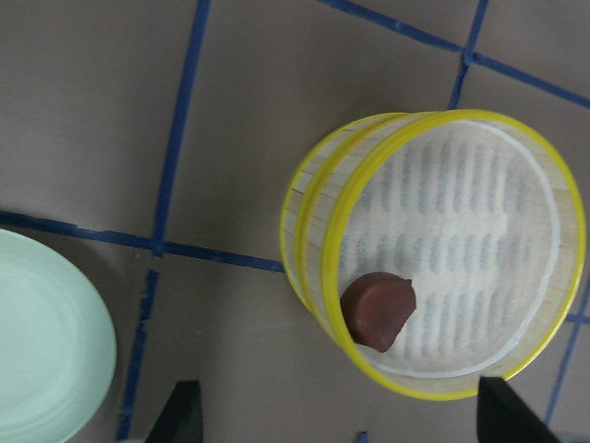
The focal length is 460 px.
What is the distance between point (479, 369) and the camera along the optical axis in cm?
38.3

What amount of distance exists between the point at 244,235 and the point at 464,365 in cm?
21.9

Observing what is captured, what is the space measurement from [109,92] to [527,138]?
0.321m

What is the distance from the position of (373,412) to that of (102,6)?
1.491 feet

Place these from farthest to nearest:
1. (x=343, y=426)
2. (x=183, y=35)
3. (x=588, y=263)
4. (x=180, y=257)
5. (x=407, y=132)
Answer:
1. (x=588, y=263)
2. (x=343, y=426)
3. (x=180, y=257)
4. (x=183, y=35)
5. (x=407, y=132)

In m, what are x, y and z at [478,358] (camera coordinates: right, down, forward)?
(0.156, 0.116, 0.388)

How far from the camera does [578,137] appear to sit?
500mm

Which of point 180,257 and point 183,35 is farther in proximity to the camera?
point 180,257

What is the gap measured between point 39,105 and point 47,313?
16.6 cm

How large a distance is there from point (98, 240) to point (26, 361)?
116 mm

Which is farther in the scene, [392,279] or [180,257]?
[180,257]

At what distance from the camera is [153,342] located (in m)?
0.413

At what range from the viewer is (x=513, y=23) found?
17.87 inches

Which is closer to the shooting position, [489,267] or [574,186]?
[574,186]

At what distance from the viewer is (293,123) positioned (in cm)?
41.1

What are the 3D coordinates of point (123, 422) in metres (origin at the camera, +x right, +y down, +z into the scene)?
(-0.156, 0.182, 0.419)

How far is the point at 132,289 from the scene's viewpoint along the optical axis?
0.399 m

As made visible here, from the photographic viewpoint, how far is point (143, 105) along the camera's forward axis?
374mm

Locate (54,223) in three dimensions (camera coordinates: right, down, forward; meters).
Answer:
(-0.193, 0.002, 0.373)

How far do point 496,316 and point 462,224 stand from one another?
0.091 metres

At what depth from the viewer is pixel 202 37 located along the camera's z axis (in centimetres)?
37.8

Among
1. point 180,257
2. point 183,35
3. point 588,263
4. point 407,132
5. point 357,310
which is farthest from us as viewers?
point 588,263

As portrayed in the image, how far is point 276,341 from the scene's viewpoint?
1.461 feet
